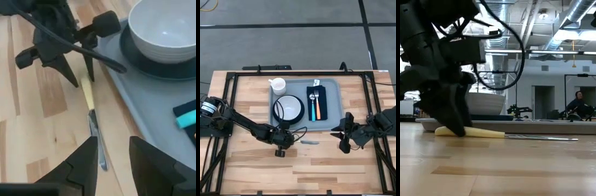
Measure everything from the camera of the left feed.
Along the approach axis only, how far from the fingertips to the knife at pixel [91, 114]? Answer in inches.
8.6 inches
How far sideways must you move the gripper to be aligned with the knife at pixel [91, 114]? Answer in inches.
left by 0.6 inches
